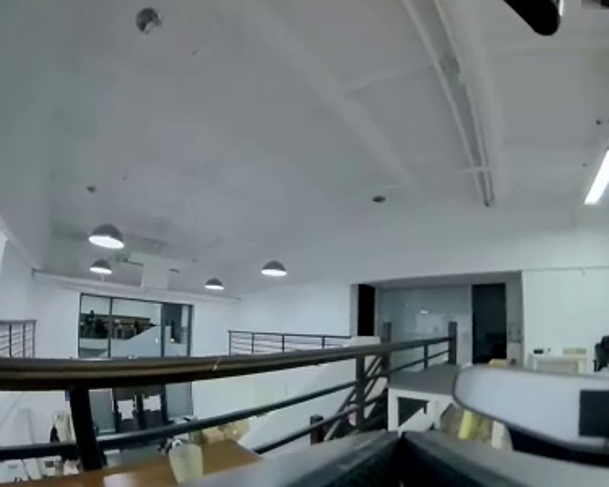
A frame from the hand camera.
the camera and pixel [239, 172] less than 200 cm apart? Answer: No.
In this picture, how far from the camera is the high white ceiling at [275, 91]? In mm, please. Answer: 2665 mm.
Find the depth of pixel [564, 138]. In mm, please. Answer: 1881 mm.
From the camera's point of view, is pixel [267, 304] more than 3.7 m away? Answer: Yes.
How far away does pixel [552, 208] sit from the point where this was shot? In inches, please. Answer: 107.7 in.
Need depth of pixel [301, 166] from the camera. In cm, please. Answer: 385.4 cm.
